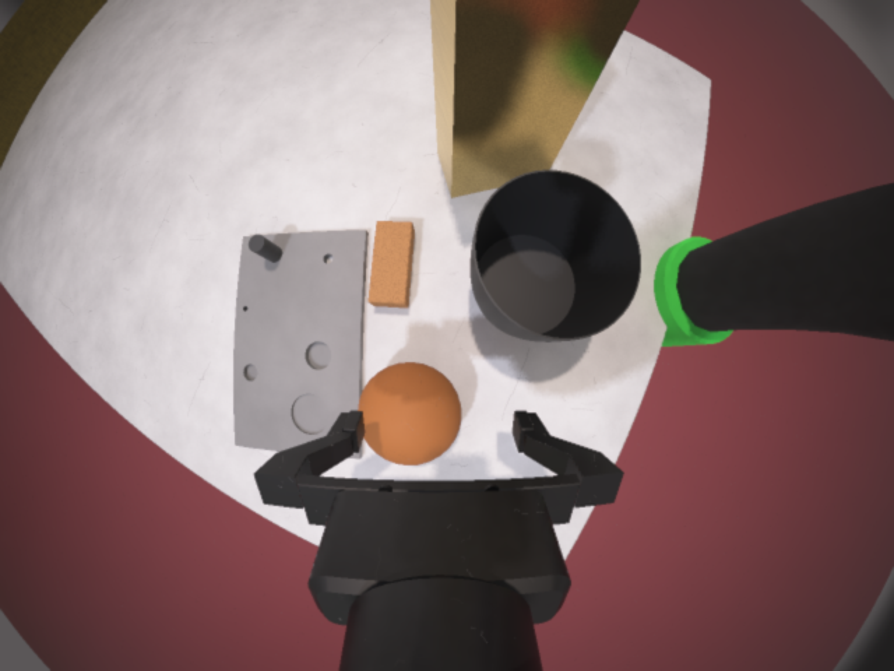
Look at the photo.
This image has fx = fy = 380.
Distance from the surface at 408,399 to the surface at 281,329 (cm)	12.5
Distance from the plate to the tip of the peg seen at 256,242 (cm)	3.2
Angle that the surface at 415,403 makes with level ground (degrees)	22
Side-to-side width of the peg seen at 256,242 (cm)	1.3
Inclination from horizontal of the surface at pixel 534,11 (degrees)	90
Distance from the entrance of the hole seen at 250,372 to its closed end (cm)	0.6
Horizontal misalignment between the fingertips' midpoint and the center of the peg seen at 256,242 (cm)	17.0
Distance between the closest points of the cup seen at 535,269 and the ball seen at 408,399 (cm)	4.4
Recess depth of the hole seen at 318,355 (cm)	0.7
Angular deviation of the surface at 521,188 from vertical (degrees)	1
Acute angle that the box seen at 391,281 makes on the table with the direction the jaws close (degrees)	86
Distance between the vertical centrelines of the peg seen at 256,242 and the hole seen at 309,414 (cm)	12.6
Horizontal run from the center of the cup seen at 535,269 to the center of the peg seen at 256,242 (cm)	19.3
